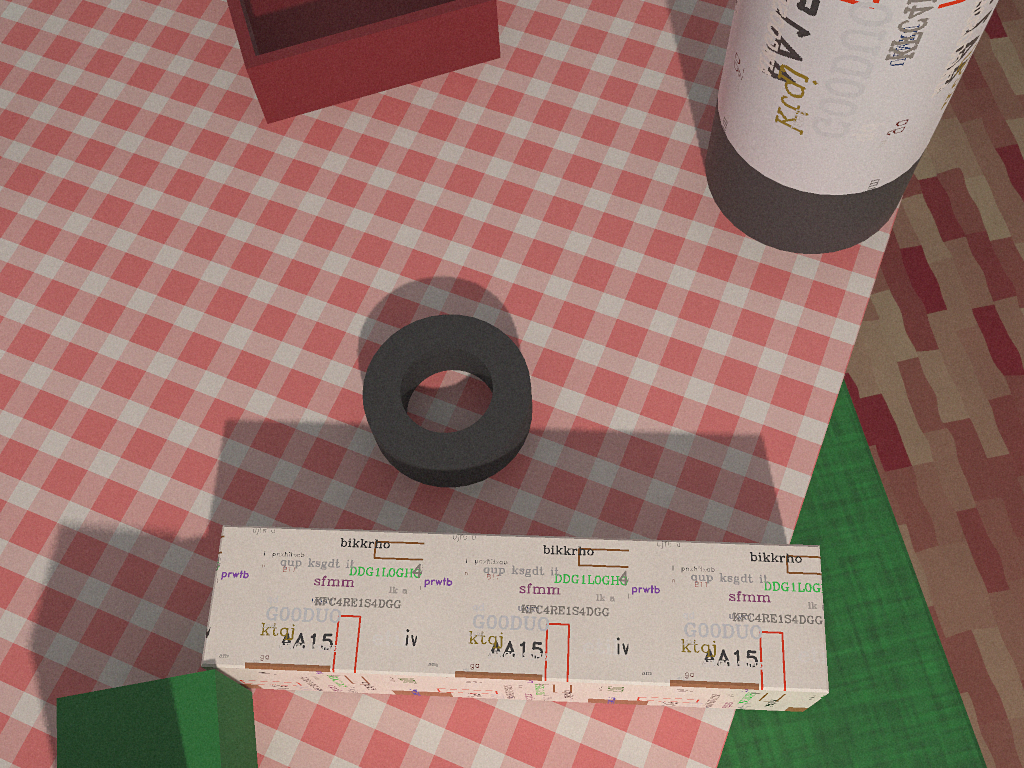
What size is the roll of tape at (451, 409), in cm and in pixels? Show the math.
True size: about 6.0 cm
Endpoints: (422, 319), (476, 482)
Apparent size = sqrt((476 - 422)^2 + (482 - 319)^2) = 172 px
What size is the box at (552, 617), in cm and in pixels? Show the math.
True size: about 18.1 cm
Endpoints: (211, 603), (824, 629)
Apparent size = sqrt((824 - 211)^2 + (629 - 603)^2) = 614 px
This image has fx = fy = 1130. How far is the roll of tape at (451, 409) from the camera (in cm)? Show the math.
Distance = focal length * true size / apparent size = 1130 * 6.0 / 172 = 39.4 cm
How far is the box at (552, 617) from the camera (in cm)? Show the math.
Distance = focal length * true size / apparent size = 1130 * 18.1 / 614 = 33.3 cm
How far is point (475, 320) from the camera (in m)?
0.398
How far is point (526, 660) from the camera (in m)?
0.328
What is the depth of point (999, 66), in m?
1.518
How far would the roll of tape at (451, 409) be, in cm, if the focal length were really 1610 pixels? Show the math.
Distance = focal length * true size / apparent size = 1610 * 6.0 / 172 = 56.2 cm
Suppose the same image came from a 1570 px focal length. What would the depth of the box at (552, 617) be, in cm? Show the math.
Distance = focal length * true size / apparent size = 1570 * 18.1 / 614 = 46.3 cm
